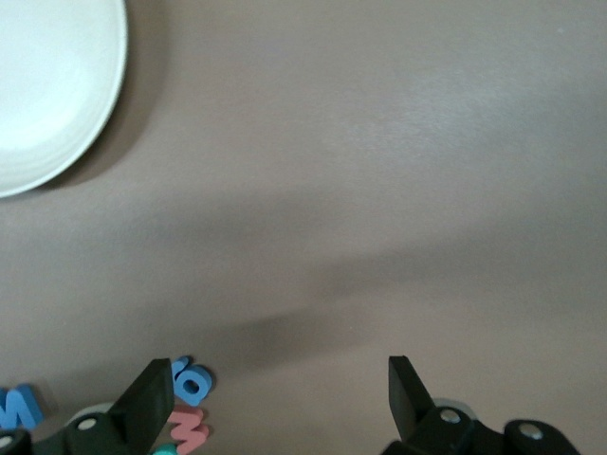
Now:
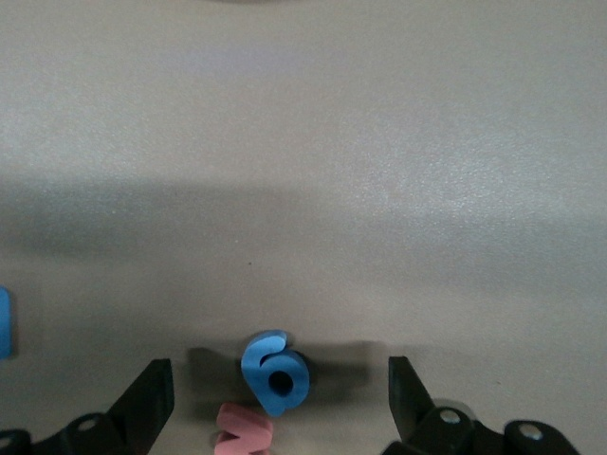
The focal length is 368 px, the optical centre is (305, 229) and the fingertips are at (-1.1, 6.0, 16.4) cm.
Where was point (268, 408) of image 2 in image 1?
[189, 401]
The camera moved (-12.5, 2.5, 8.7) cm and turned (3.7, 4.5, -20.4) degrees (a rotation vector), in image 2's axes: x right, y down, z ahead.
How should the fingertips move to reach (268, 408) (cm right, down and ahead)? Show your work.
Same point in image 1: (189, 401)
Lens distortion: small
With the camera's turn undone = (189, 401) rotated by (-3.7, -4.5, 20.4) degrees = (92, 376)
Parallax in x = 92 - 268 = -176 px
Pixels from centre = 92 - 305 = -213 px
Depth = (focal length * move right - pixels from centre * move ahead) / parallax = (368 * (-12.5) - (-213) * 8.7) / (-176) = (-4600 - (-1853.1)) / (-176) = -2746.9 / (-176) = 15.6 cm
Right of the camera = (x - centre x) * depth / focal length = (268 - 305) * 15.6 / 368 = -1.6 cm
Down from the camera = (y - centre y) * depth / focal length = (408 - 229) * 15.6 / 368 = 7.6 cm
Offset = (right, down, depth) - fingertips = (-1.6, 7.6, 15.6) - (-1.1, 6.0, 16.4) = (-0.5, 1.6, -0.8) cm
Would the fingertips close on that exact spot? maybe
